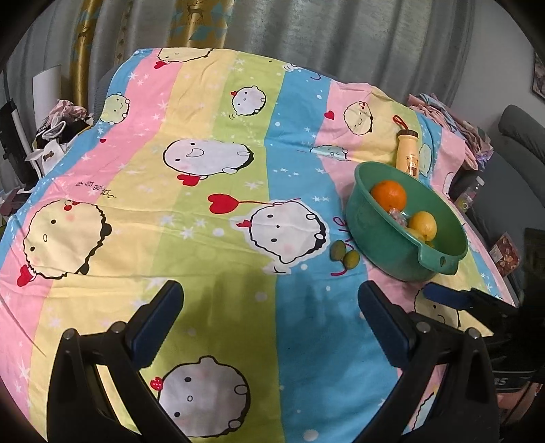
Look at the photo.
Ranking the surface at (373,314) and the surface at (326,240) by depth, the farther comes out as the surface at (326,240).
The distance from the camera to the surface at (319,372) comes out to 139 millimetres.
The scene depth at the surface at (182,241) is 208 millimetres.
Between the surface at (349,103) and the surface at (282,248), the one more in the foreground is the surface at (282,248).
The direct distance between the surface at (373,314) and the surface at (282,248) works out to 149 millimetres.
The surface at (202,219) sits 238 millimetres from the camera.
